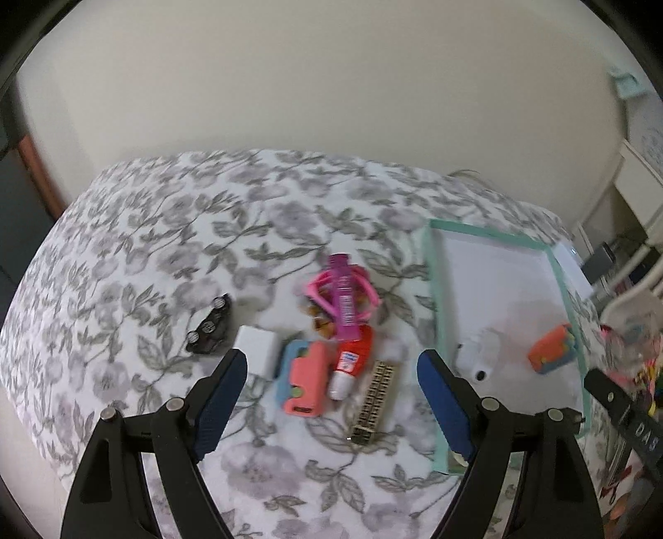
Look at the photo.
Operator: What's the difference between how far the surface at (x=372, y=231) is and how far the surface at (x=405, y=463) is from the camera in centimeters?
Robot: 14.4 centimetres
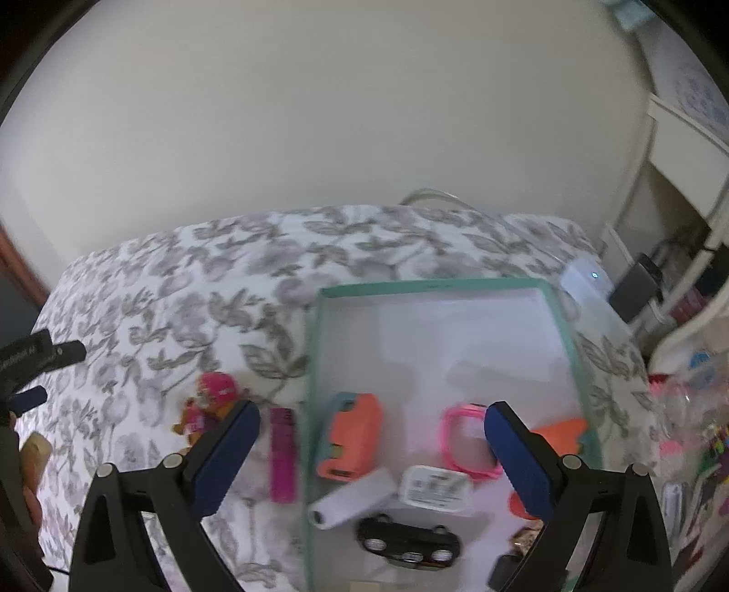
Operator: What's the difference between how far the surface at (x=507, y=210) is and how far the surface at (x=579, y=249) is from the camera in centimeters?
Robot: 7.6 centimetres
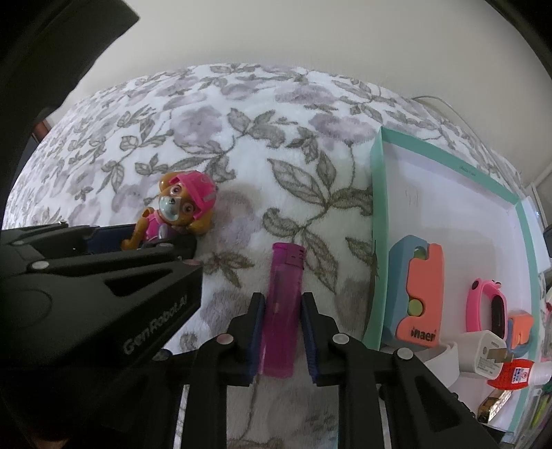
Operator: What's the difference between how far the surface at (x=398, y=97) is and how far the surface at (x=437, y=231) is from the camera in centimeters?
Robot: 8.8 centimetres
